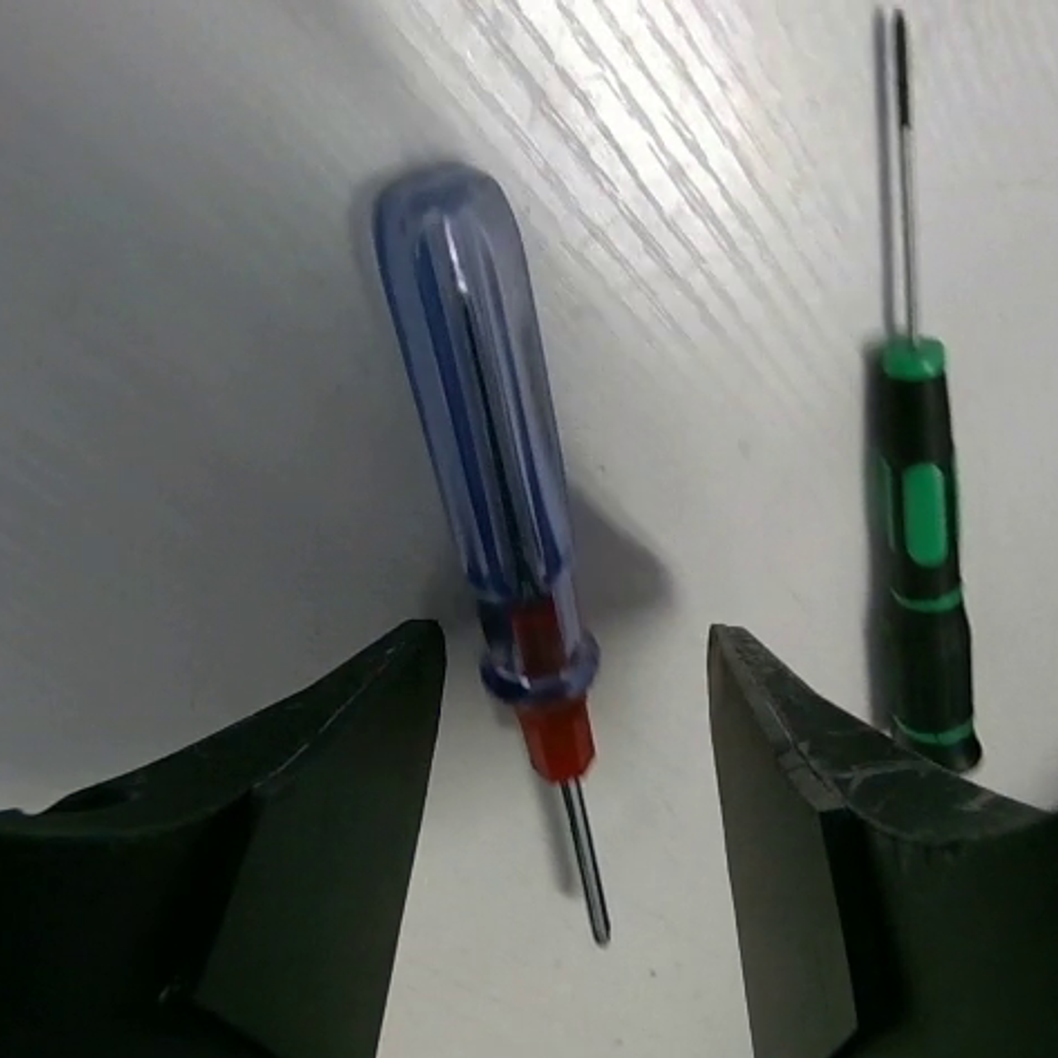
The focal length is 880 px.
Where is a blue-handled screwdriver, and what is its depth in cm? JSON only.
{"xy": [448, 233], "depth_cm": 10.4}
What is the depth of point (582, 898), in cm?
20.2
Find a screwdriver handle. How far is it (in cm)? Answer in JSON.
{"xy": [929, 636], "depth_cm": 17.0}
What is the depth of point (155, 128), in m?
0.103
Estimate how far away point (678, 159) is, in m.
0.122
